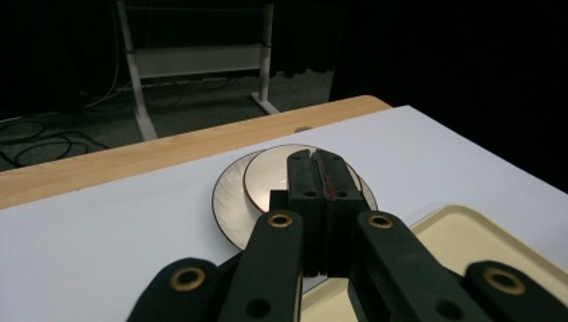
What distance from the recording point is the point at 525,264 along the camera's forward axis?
317 millimetres

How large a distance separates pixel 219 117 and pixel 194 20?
56.8cm

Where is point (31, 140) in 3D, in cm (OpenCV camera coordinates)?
(-128.8, -10.8, 146.9)

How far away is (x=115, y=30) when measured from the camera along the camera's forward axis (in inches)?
55.32

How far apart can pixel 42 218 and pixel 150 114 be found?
1.602 m

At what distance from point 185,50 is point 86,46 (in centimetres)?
45.9

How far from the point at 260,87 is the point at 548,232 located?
1770 millimetres

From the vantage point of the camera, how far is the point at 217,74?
2227 mm

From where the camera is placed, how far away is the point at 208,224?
318mm

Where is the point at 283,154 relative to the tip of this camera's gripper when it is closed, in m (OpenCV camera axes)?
(-0.011, -0.014, 0.208)

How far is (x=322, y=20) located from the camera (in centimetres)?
229.6

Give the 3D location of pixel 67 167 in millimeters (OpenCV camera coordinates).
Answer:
(-293, 8, 390)

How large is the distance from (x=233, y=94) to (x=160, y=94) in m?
0.501

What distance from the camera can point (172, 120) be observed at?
1.755 m

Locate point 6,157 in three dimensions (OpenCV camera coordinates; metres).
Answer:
(-1.306, -0.017, 1.356)

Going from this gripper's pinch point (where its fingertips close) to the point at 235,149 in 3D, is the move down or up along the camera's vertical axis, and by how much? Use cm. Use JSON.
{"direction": "up", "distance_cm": 2.6}

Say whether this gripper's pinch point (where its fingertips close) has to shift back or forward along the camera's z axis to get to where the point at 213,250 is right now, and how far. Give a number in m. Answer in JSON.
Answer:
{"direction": "forward", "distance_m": 0.180}

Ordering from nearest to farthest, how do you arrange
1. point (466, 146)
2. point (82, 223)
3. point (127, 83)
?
point (82, 223) → point (466, 146) → point (127, 83)

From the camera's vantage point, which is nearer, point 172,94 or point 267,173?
point 267,173

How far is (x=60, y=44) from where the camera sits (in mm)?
1267

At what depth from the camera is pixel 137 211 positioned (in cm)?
32.0

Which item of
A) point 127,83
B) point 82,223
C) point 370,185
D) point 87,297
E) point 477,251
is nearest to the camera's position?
point 87,297

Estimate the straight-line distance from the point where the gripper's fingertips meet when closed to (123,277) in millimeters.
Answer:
235

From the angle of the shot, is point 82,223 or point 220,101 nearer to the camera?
point 82,223

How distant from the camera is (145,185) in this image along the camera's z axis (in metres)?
0.351

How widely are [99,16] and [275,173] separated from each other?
149.2 cm

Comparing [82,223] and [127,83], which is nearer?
[82,223]
